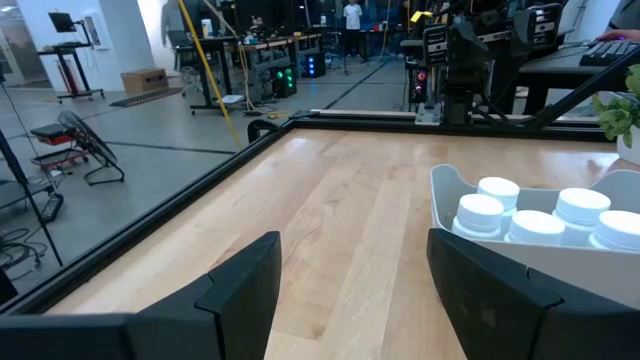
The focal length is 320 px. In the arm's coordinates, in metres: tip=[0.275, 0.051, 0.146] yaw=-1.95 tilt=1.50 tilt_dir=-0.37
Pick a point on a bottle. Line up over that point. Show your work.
Bottle: at (478, 218)
Going straight down, the gripper lands: below the image
Gap right in the image ≈ 0.117 m
Gap up in the image ≈ 0.146 m
Image right, in the arm's axes = (cos(yaw), sin(yaw)) = (cos(-1.95), sin(-1.95)) = (-0.370, -0.929)
Image up, in the arm's axes = (-sin(yaw), cos(yaw)) = (0.929, -0.370)
Move = gap right × image right + gap up × image up = 0.117 × (-0.370, -0.929) + 0.146 × (0.929, -0.370) = (0.092, -0.163) m
Target = tip + move = (0.275, 0.051) + (0.092, -0.163) = (0.367, -0.112) m
Distance to move = √(0.092² + (-0.163)²) = 0.187 m
Lined up before the move (within 0.02 m)? 0.187 ≥ 0.02, so no
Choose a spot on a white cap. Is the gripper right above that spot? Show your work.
White cap: at (536, 228)
Going straight down, the gripper lands: below the image
Gap right in the image ≈ 0.151 m
Gap up in the image ≈ 0.121 m
Image right, in the arm's axes = (cos(yaw), sin(yaw)) = (cos(-1.95), sin(-1.95)) = (-0.370, -0.929)
Image up, in the arm's axes = (-sin(yaw), cos(yaw)) = (0.929, -0.370)
Move = gap right × image right + gap up × image up = 0.151 × (-0.370, -0.929) + 0.121 × (0.929, -0.370) = (0.057, -0.185) m
Target = tip + move = (0.275, 0.051) + (0.057, -0.185) = (0.332, -0.134) m
Distance to move = √(0.057² + (-0.185)²) = 0.194 m
Lined up (within 0.02 m)? 0.194 ≥ 0.02, so no
